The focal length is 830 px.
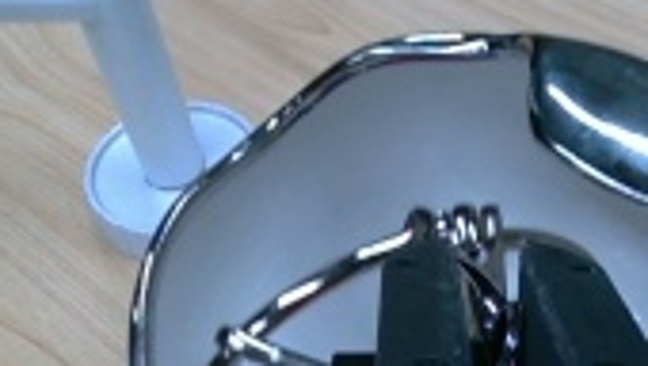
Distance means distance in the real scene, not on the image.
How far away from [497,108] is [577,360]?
99mm

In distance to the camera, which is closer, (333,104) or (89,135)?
(333,104)

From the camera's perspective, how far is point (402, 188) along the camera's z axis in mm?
189

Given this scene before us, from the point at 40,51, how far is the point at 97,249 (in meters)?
0.108

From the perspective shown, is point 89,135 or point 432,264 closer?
point 432,264

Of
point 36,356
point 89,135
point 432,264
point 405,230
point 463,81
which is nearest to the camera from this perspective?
point 432,264

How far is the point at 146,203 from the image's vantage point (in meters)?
0.270

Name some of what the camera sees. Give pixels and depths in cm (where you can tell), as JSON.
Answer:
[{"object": "white peg stand", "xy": [116, 40], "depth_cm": 23.0}, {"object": "small coil", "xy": [261, 322]}, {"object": "shiny chrome-rimmed bowl", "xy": [165, 268], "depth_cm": 16.5}]

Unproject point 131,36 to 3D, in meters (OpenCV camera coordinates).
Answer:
(-0.050, -0.038, 0.231)

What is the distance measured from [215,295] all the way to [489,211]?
63 mm

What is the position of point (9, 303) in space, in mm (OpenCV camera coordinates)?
(-97, 38, 269)

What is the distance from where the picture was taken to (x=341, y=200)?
0.619ft

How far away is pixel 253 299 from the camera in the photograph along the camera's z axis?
18.5cm

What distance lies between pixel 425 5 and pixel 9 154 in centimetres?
16.6

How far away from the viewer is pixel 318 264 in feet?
0.638

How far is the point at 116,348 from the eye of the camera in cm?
25.2

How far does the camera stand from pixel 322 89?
0.169 m

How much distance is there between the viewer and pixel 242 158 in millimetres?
173
